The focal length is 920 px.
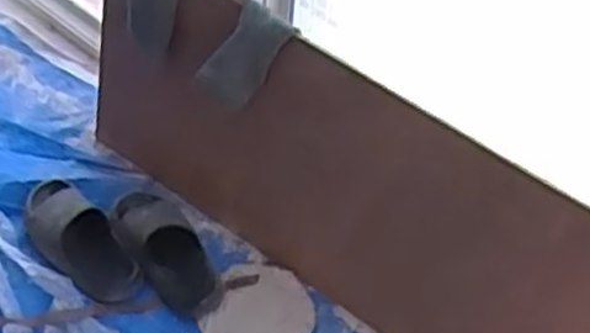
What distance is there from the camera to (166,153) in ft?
5.777

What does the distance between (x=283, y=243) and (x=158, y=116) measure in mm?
329

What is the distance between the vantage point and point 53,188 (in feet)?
5.840

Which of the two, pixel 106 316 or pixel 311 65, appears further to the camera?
pixel 106 316

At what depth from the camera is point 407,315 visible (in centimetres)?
154.8

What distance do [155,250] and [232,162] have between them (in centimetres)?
20.8

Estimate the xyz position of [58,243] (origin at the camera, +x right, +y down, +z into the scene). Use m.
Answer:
(-0.425, 0.139, 1.687)

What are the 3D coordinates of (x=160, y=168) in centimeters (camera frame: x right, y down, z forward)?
(-25.7, 0.4, 179.0)

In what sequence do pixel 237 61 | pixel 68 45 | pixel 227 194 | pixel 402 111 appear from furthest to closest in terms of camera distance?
pixel 68 45 → pixel 227 194 → pixel 237 61 → pixel 402 111

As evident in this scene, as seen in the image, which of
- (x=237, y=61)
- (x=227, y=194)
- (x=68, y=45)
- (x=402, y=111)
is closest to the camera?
(x=402, y=111)

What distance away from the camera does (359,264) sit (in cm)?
158.1

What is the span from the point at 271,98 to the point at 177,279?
0.379 m

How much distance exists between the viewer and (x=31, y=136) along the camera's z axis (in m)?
1.884

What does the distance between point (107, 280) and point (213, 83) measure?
1.298 feet

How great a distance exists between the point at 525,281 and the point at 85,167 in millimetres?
926

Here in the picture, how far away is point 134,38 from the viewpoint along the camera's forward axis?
1.624m

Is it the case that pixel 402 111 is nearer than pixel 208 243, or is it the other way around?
pixel 402 111

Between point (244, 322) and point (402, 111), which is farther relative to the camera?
point (244, 322)

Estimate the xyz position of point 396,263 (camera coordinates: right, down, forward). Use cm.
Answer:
(16.8, 16.1, 151.7)

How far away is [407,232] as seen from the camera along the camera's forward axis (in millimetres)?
1465

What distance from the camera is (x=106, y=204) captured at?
174.4cm

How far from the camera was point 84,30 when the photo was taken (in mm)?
2072

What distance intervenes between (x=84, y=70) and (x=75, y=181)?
0.319 m
